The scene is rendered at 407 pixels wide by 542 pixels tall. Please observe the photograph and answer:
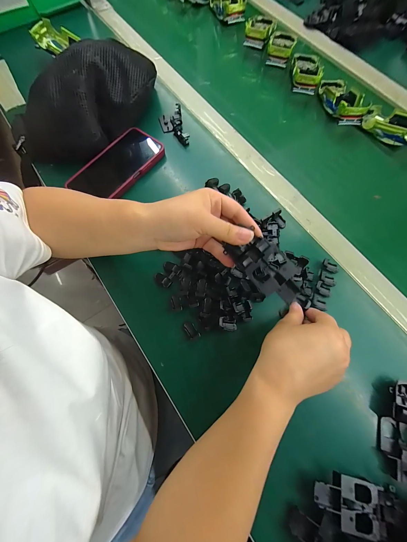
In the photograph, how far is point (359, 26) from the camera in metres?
0.459

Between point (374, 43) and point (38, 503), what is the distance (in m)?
0.888

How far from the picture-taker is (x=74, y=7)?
1.724 ft

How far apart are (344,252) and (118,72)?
0.454m

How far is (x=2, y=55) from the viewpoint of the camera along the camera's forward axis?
0.487 m

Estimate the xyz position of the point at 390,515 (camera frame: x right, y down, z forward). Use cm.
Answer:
(19.1, 25.0, 22.4)

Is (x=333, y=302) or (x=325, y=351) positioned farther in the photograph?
(x=333, y=302)

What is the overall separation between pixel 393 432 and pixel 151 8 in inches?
42.47

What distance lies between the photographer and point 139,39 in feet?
1.643

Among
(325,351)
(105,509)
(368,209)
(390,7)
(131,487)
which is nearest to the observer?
(325,351)

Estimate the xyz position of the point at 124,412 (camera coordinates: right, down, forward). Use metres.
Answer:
(-0.117, 0.209, 0.325)

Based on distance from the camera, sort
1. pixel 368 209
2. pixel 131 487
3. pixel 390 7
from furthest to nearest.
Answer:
pixel 390 7 → pixel 368 209 → pixel 131 487

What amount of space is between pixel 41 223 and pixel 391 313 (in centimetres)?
48.0

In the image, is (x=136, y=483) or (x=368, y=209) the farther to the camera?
(x=368, y=209)

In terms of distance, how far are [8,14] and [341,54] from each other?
716 millimetres

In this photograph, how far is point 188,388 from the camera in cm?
27.6

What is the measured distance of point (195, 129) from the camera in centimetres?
41.1

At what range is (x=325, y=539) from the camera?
21.7cm

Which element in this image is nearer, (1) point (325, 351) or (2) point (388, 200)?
(1) point (325, 351)

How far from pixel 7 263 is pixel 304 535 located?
1.342 feet

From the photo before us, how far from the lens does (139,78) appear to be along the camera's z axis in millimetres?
363

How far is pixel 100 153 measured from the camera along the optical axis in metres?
0.373

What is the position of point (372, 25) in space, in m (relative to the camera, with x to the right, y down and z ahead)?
(0.355, -0.514, 0.459)
